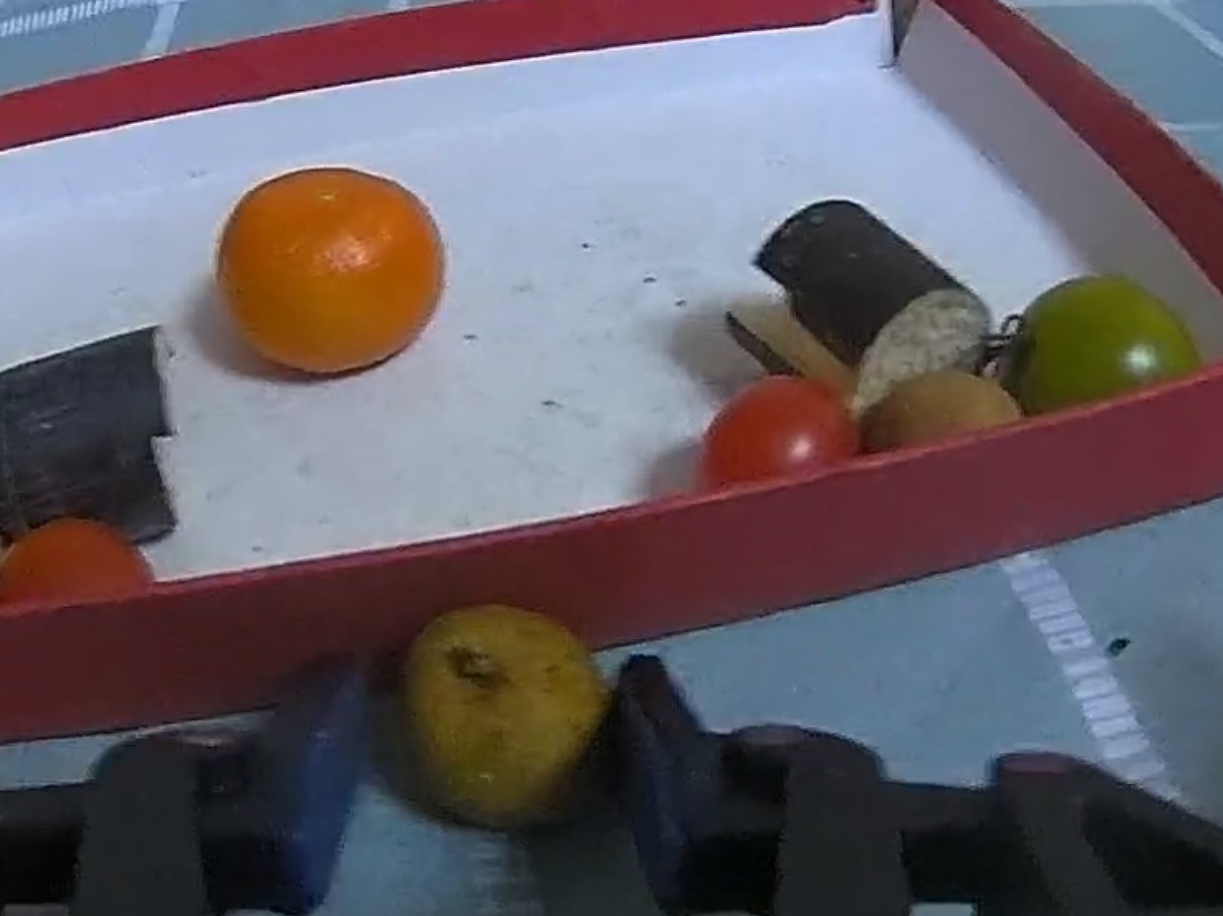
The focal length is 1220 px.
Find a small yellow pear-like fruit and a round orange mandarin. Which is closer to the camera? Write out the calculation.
Small yellow pear-like fruit: pixel (498, 711), depth ≈ 13.7 cm
Round orange mandarin: pixel (330, 271), depth ≈ 22.0 cm
Depths: 13.7 < 22.0
Closer: small yellow pear-like fruit
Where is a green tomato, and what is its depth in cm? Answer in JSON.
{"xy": [1106, 344], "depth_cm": 17.8}
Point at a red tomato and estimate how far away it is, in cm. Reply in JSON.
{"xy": [775, 434], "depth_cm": 18.0}
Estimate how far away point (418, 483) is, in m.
0.211
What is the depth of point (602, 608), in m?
0.166
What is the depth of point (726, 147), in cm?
29.7
